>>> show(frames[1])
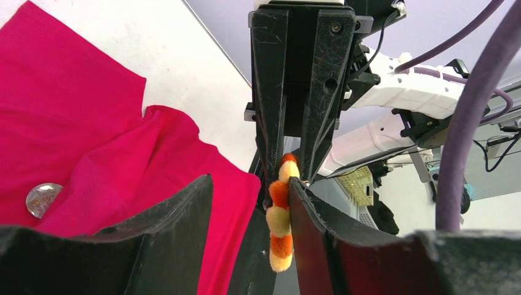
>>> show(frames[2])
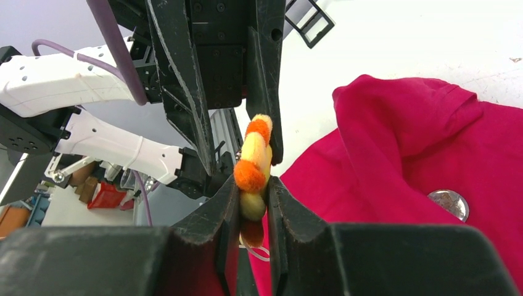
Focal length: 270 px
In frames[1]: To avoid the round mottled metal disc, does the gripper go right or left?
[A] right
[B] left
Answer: [A] right
